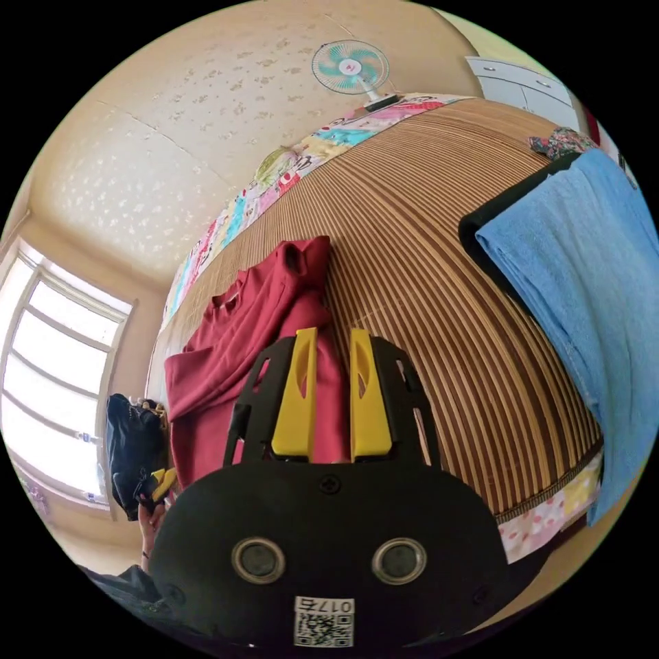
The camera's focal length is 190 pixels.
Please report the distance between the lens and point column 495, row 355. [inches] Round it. 7
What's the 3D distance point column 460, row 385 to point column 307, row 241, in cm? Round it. 41
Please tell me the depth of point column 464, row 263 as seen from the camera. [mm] 240
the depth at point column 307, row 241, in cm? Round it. 42
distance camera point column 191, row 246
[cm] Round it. 180
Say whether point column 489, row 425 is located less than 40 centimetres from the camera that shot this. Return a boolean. True
